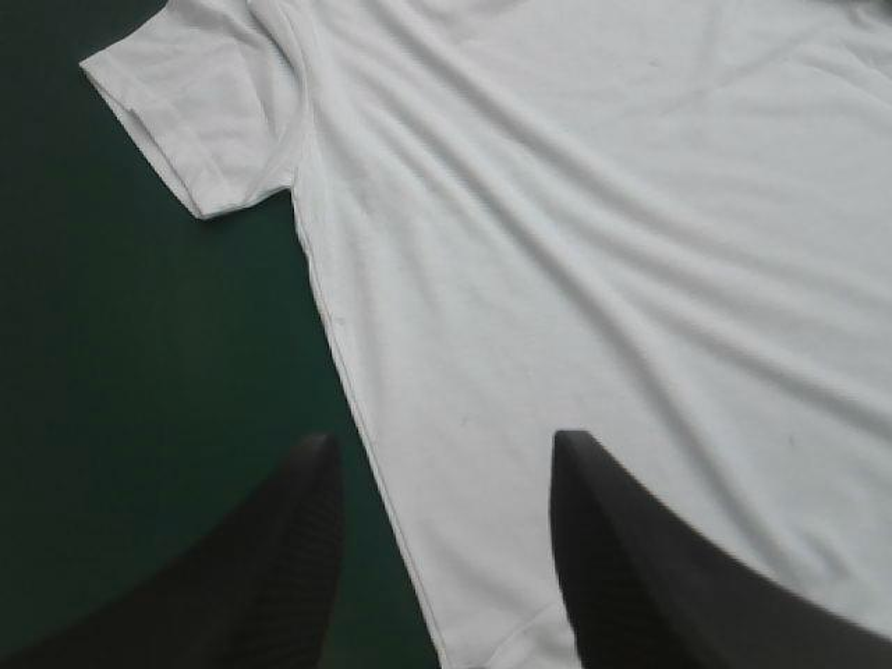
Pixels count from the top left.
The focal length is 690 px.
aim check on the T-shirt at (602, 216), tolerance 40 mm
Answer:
no
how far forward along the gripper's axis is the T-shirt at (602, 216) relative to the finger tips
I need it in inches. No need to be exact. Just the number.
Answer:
11
